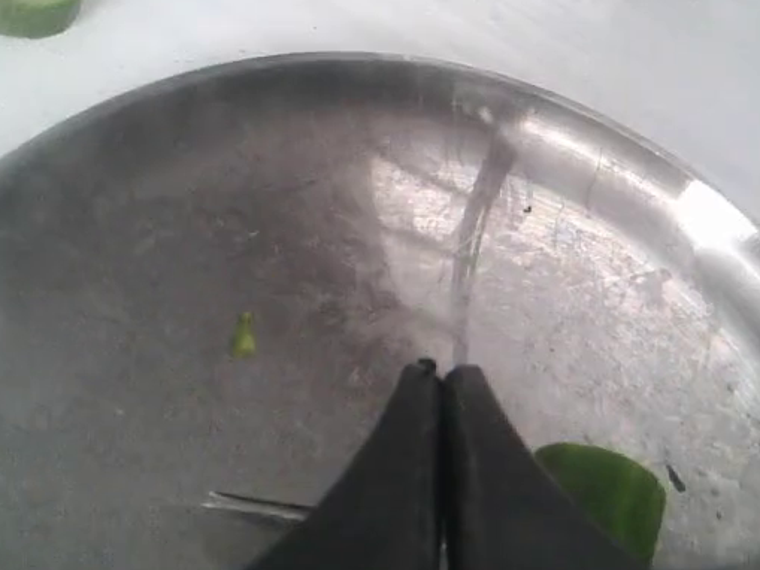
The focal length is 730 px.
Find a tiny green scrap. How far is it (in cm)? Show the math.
Pixel: (242, 342)
Edge pixels: (242, 312), (242, 357)
Size in pixels = 357 - 312 = 45 px
True size ≈ 1.0 cm
Depth = focal length · true size / size in pixels = 730 · 1.0 / 45 = 16.2 cm
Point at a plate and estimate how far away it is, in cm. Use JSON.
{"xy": [397, 211], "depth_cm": 19.5}
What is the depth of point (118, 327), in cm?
15.1
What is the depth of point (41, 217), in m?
0.153
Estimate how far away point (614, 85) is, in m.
0.273
